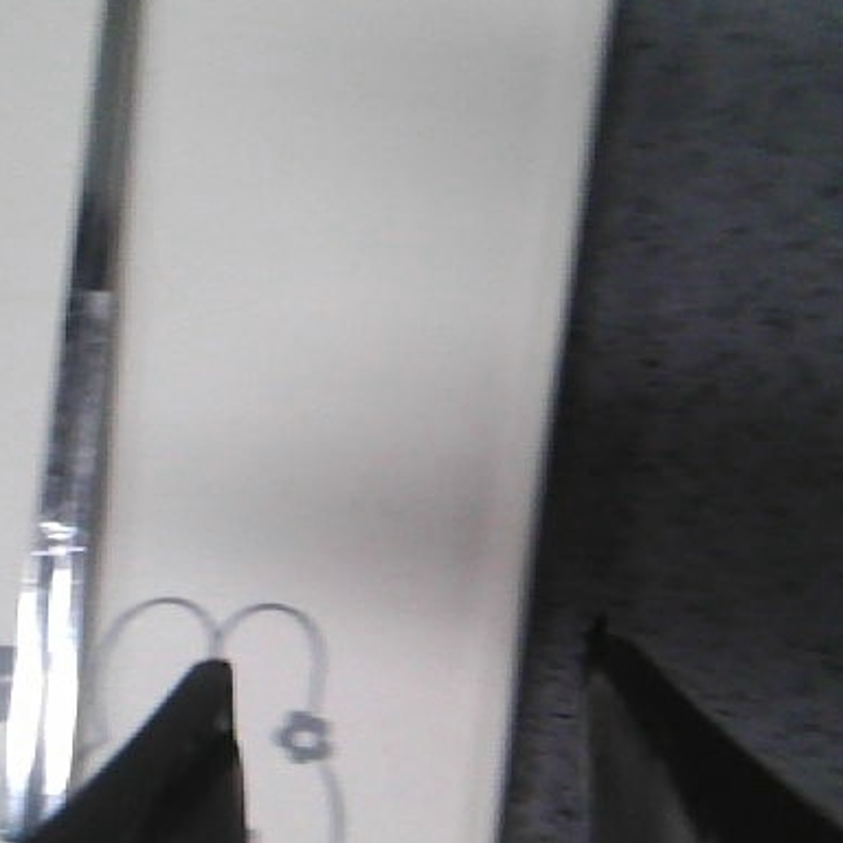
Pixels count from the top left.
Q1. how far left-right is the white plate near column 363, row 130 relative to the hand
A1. left 0.010 meters

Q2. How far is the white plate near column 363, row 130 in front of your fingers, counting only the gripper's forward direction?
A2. roughly 0.135 meters

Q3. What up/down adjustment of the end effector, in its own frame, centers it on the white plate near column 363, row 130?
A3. up 0.051 meters

